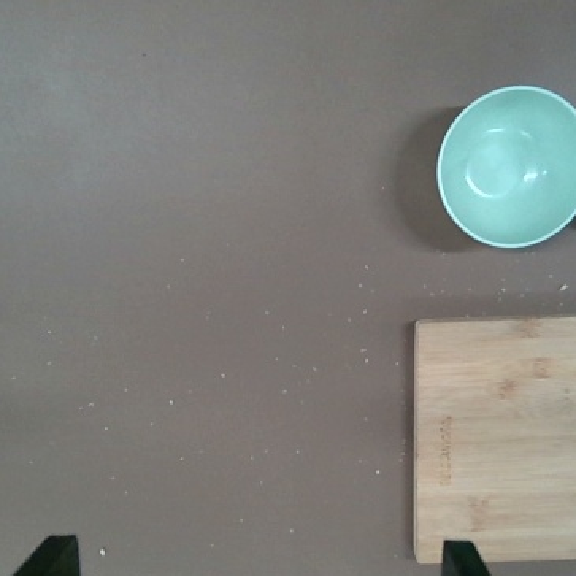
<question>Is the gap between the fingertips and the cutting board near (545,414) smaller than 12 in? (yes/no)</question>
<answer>No</answer>
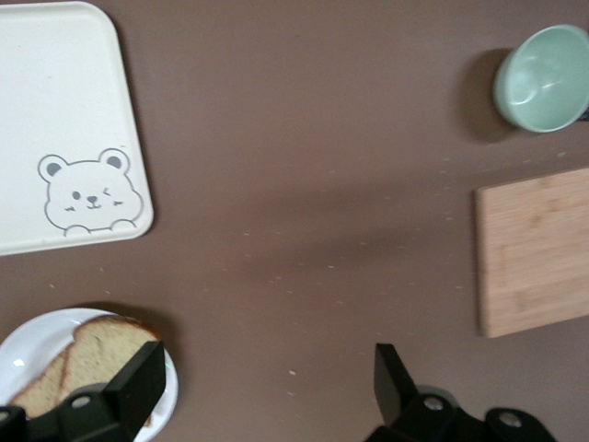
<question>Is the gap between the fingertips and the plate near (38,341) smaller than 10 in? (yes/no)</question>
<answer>No</answer>
